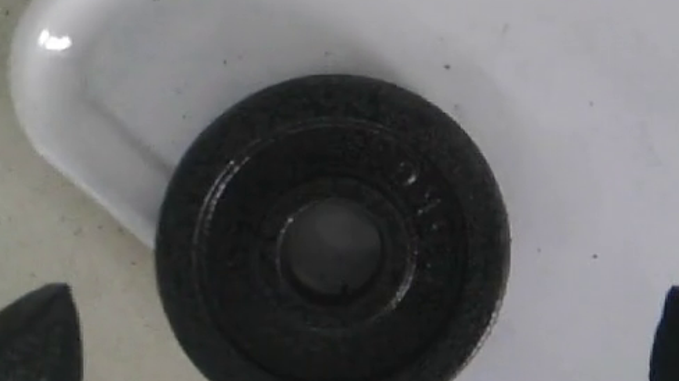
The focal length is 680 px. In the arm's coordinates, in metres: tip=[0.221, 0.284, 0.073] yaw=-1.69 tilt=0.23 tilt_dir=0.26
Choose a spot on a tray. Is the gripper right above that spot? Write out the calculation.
Tray: at (603, 27)
Spot straight below the gripper: (390, 239)
Offset right in the picture: about 0.056 m
Offset up in the picture: about 0.057 m
Picture right, in the arm's axes = (cos(yaw), sin(yaw)) = (cos(-1.69), sin(-1.69)) = (-0.119, -0.993)
Picture up, in the arm's axes = (-sin(yaw), cos(yaw)) = (0.993, -0.119)
Move = offset right * picture right + offset up * picture up = 0.056 * (-0.119, -0.993) + 0.057 * (0.993, -0.119) = (0.050, -0.062) m
Goal = tip + move = (0.221, 0.284) + (0.050, -0.062) = (0.271, 0.222) m
Length of the move = sqrt(0.050^2 + (-0.062)^2) = 0.080 m
Lined up (within 0.02 m)? 0.080 >= 0.02, so no
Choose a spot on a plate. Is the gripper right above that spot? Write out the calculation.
Plate: at (331, 249)
Spot straight below the gripper: (390, 239)
Offset right in the picture: about -0.016 m
Offset up in the picture: about -0.006 m
Picture right, in the arm's axes = (cos(yaw), sin(yaw)) = (cos(-1.69), sin(-1.69)) = (-0.119, -0.993)
Picture up, in the arm's axes = (-sin(yaw), cos(yaw)) = (0.993, -0.119)
Move = offset right * picture right + offset up * picture up = -0.016 * (-0.119, -0.993) + (-0.006) * (0.993, -0.119) = (-0.004, 0.017) m
Goal = tip + move = (0.221, 0.284) + (-0.004, 0.017) = (0.217, 0.301) m
Length of the move = sqrt((-0.004)^2 + 0.017^2) = 0.017 m
Lined up (within 0.02 m)? 0.017 < 0.02, so yes
